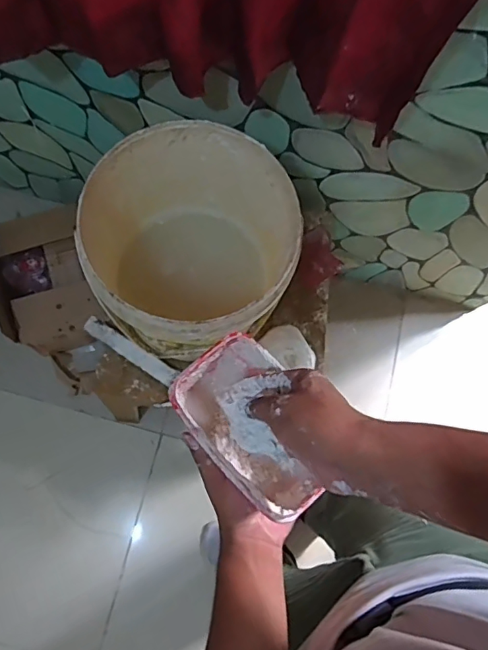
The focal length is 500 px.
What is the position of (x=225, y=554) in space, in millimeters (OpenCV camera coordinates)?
(-19, 218, 475)

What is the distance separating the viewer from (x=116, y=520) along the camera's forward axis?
133.6cm

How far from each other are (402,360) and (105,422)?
2.822 feet

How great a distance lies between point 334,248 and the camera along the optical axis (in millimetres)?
1374

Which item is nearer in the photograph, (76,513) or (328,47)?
(328,47)

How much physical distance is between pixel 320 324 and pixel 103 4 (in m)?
0.67

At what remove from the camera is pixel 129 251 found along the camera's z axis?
89.9 centimetres

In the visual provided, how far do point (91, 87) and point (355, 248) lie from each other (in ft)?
2.52

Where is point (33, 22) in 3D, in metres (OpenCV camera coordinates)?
(-0.310, -0.444, 0.700)

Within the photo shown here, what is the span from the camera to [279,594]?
1.519ft

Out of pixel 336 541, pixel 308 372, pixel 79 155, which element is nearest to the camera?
pixel 308 372

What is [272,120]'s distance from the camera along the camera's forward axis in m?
0.94

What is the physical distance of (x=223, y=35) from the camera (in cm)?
67.2

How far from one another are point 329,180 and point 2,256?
2.866ft

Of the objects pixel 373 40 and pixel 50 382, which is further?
pixel 50 382

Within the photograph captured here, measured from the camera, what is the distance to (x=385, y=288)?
1570 mm

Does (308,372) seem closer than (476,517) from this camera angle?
No

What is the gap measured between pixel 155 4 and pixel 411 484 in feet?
2.05

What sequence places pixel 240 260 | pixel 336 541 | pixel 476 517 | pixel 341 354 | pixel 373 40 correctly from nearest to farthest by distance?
pixel 476 517 < pixel 373 40 < pixel 240 260 < pixel 336 541 < pixel 341 354

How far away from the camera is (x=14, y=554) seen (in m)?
1.32

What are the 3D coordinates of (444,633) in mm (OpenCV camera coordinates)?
(131, 203, 340)

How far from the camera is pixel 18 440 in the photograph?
1.36 meters

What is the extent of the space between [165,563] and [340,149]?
113.5 cm
